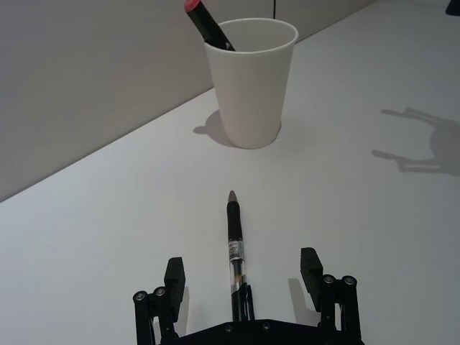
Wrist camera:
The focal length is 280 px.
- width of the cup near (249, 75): 0.07 m
